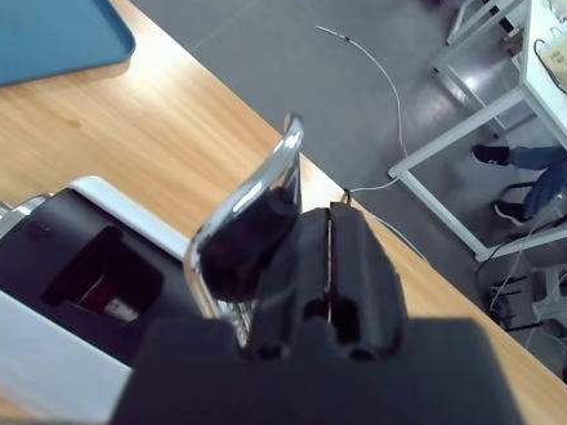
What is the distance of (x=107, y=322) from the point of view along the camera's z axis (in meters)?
0.161

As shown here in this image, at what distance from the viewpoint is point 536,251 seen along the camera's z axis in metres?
2.350

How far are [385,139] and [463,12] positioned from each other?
2.030 meters

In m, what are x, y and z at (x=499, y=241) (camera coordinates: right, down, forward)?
(1.309, 0.175, 2.222)

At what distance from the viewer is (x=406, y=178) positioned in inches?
74.72

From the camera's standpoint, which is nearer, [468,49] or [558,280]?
[558,280]

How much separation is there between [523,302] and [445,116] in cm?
125.7

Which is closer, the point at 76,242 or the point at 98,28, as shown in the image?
the point at 76,242

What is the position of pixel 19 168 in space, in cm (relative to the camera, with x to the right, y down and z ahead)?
(-23.9, -4.0, 36.9)

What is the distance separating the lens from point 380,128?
2041 millimetres

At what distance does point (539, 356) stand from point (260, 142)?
7.161 ft

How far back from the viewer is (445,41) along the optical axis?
116.10 inches

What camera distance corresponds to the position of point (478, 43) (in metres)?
3.214

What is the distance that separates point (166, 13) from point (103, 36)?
1276 mm

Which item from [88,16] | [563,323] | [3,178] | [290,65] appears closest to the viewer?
[3,178]

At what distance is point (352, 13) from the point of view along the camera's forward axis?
2350 millimetres

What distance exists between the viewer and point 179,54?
51.9cm

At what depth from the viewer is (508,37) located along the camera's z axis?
348.4 centimetres

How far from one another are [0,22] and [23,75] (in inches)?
2.52

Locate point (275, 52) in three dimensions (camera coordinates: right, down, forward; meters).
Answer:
(-0.036, -0.746, 1.827)

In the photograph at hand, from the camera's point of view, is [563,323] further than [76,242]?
Yes

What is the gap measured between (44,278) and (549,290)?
8.283 feet

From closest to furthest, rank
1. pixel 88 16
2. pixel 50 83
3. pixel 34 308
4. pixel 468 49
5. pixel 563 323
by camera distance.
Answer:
pixel 34 308, pixel 50 83, pixel 88 16, pixel 563 323, pixel 468 49
